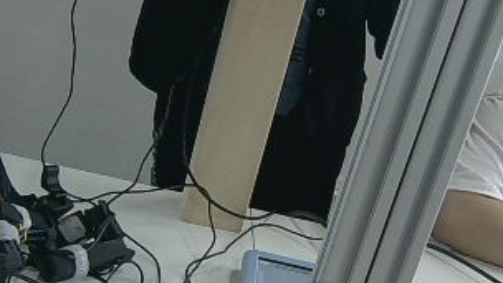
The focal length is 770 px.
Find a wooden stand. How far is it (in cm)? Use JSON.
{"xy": [267, 5], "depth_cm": 106.1}
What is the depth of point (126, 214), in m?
1.129
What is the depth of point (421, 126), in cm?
48.1
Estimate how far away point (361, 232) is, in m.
0.504
